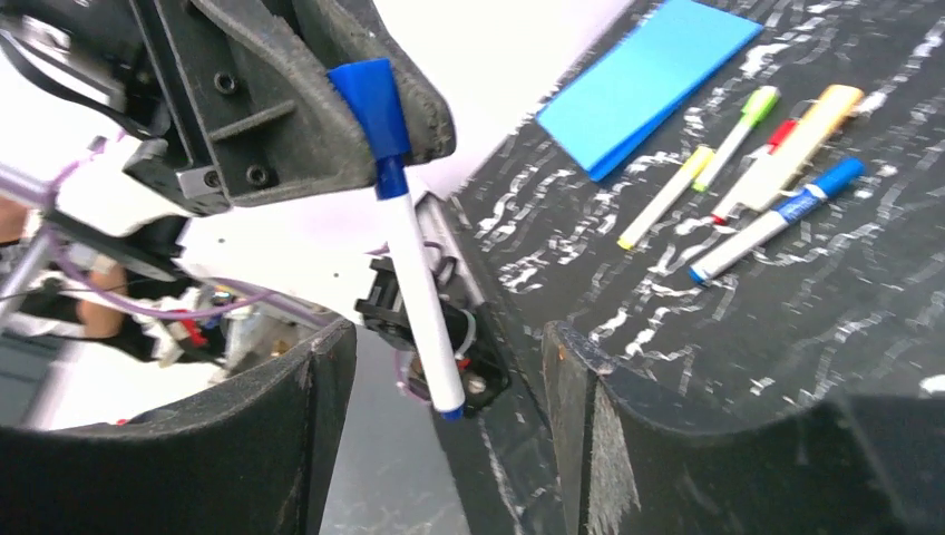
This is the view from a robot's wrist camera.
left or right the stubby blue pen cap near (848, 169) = Right.
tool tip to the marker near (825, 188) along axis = 19.7 centimetres.
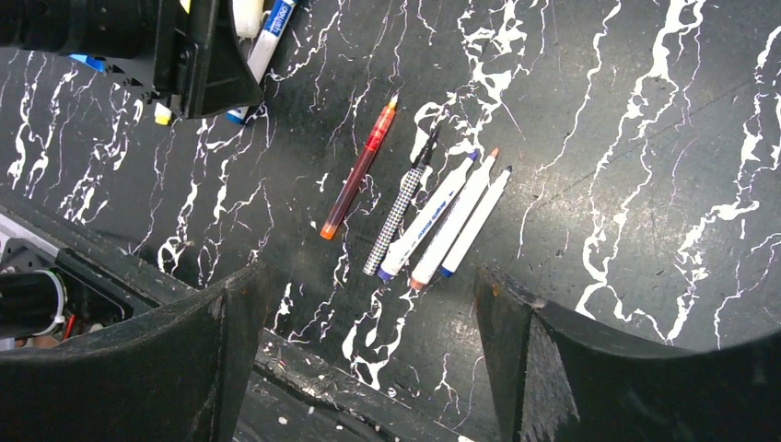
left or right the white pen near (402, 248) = Right.
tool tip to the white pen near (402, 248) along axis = 9.0 centimetres.
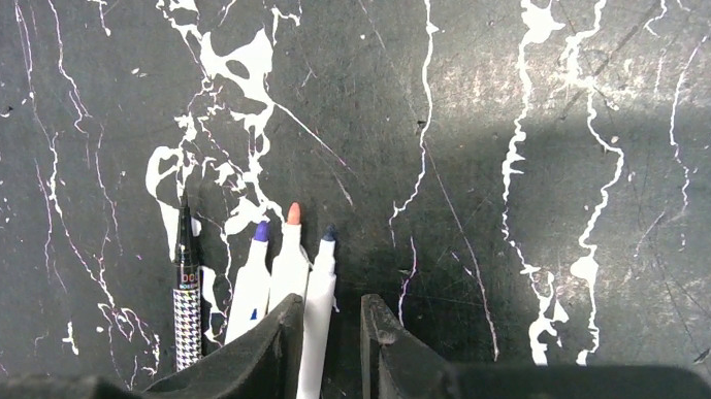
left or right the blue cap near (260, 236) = Left.
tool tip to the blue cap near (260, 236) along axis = 2.1 centimetres.
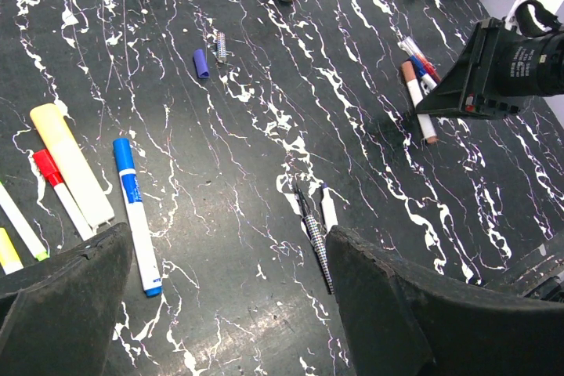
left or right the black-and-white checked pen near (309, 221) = Right.
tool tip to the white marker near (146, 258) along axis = 5.9 centimetres.
